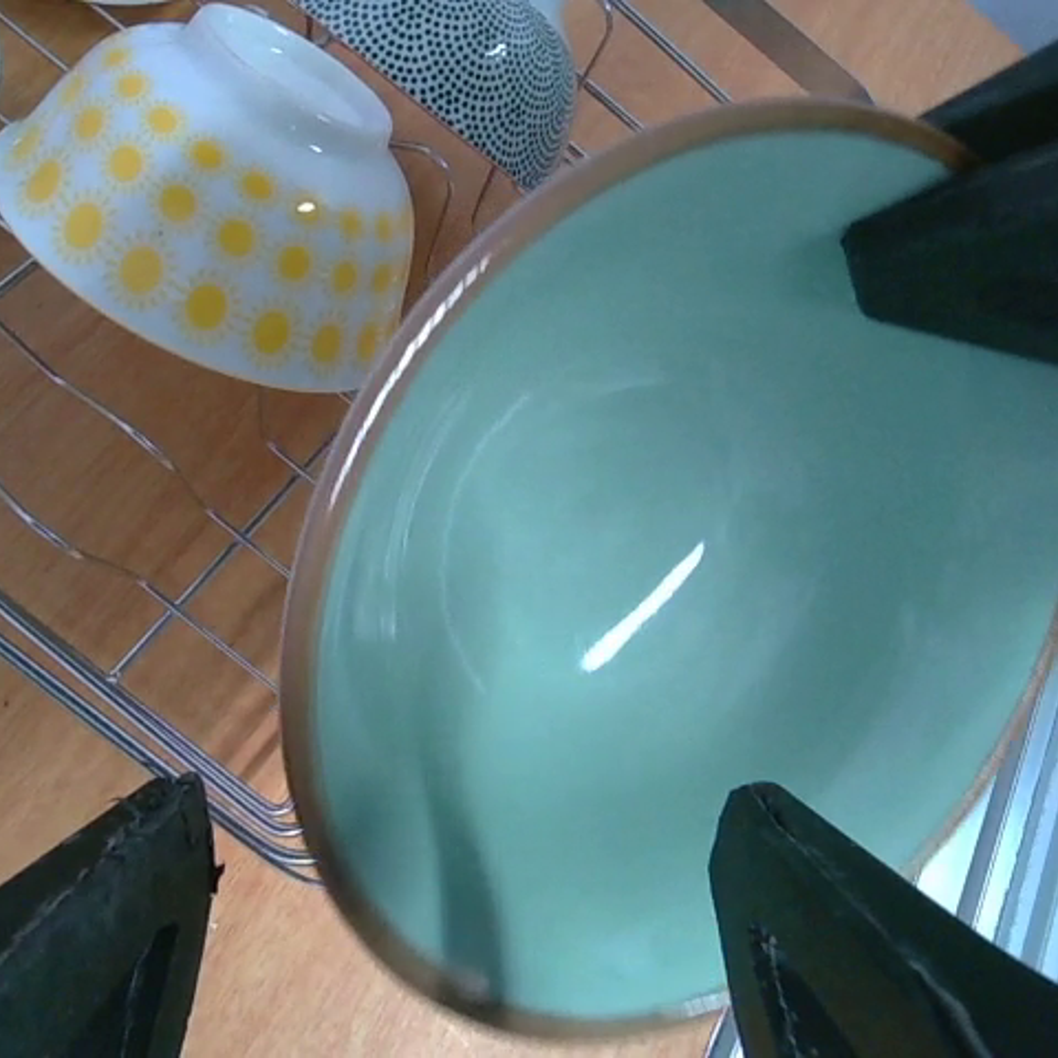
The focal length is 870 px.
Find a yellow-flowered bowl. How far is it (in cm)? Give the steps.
Position in the image: (206, 181)
Edge pixels: (55, 86), (399, 296)
Size in the image = sqrt((399 - 55)**2 + (296 - 86)**2) = 403 px
Physical size ~ 9.6 cm
Distance from the camera = focal length * physical size / size in the image = 870 * 9.6 / 403 = 20.7 cm
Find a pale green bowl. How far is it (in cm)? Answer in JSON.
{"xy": [671, 530], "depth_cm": 14.6}
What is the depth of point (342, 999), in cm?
26.0
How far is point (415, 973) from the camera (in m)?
0.102
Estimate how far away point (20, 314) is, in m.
0.294
